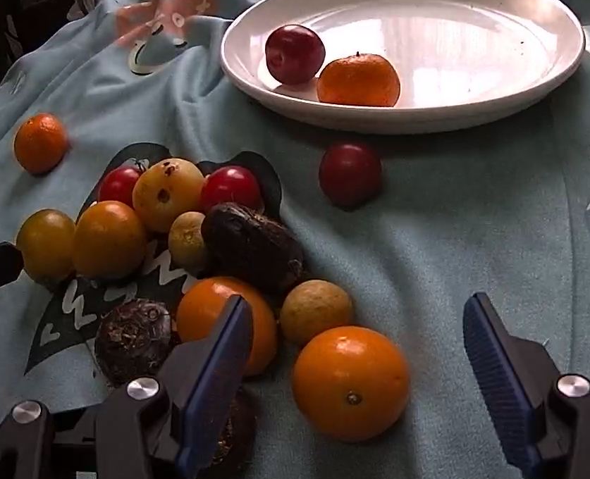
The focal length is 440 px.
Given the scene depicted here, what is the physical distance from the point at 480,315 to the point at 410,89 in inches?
7.32

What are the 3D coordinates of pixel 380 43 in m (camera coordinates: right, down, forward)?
(0.061, -0.146, 0.295)

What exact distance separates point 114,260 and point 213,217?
0.207ft

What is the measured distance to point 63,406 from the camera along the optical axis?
6.57 inches

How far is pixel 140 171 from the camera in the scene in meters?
0.231

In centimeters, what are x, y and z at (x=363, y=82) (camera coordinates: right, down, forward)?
(3.4, -8.0, 20.8)

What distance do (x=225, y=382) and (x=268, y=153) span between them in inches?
6.19

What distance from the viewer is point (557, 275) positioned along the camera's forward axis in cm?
15.1

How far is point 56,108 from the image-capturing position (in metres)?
0.331

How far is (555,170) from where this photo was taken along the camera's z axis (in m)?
0.185

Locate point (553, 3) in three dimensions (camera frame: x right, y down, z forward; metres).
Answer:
(0.190, -0.176, 0.246)

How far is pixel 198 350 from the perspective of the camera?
0.098m

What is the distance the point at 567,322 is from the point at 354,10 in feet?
1.029

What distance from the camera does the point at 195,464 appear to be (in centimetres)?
7.3

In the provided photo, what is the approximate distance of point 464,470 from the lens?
118mm

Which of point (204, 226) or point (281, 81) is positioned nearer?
point (204, 226)

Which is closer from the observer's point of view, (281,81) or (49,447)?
(49,447)

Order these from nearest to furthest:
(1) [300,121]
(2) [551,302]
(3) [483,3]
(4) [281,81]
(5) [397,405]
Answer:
(5) [397,405] < (2) [551,302] < (1) [300,121] < (4) [281,81] < (3) [483,3]

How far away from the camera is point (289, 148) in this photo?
0.778ft

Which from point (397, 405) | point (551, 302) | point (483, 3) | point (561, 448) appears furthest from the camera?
point (483, 3)

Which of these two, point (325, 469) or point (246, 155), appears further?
point (246, 155)

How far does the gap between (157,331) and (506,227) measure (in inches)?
6.00

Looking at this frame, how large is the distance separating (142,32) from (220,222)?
13.07 inches
